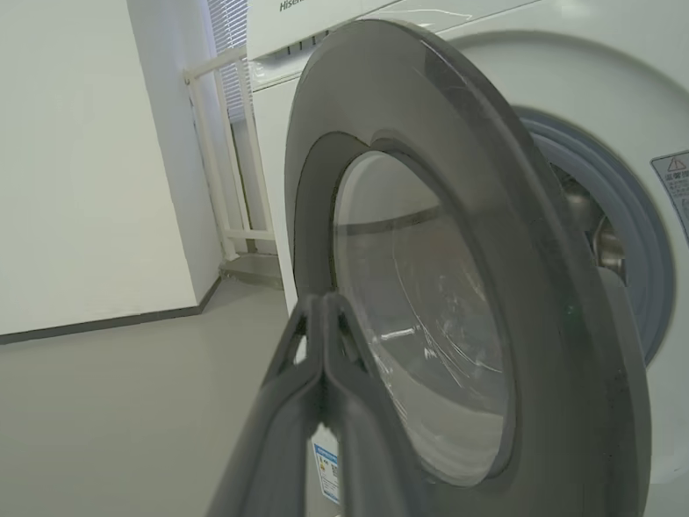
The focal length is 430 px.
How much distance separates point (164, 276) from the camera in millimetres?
1515

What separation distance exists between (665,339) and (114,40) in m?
1.569

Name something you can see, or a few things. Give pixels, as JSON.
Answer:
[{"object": "door", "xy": [449, 115]}]

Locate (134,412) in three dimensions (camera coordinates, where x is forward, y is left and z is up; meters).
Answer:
(1.016, 0.509, -0.377)

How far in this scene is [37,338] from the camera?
1.535 meters

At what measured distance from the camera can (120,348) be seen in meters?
1.379

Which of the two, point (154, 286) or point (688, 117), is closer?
point (688, 117)

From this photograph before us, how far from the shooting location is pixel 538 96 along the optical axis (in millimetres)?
340

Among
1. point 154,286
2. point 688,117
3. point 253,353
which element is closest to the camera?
point 688,117

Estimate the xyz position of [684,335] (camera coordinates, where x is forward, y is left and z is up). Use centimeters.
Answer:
(33.4, -25.0, -5.7)

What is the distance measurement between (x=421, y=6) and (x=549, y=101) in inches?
5.38

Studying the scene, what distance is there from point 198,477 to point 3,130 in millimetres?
1328

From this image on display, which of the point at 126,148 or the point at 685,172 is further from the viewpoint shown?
the point at 126,148

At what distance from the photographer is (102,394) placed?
111.3 cm

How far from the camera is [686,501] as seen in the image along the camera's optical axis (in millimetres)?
352

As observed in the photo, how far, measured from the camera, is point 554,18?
11.99 inches

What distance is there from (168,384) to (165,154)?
77.1cm

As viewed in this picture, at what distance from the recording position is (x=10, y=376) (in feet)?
4.166
